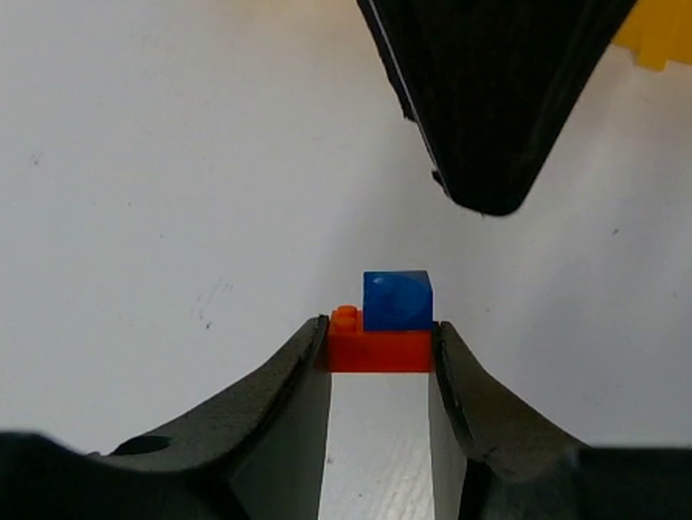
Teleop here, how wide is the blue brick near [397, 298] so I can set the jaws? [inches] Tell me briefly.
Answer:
Best guess: 0.6 inches.
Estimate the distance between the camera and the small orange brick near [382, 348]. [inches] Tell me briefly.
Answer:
I'd estimate 5.5 inches.
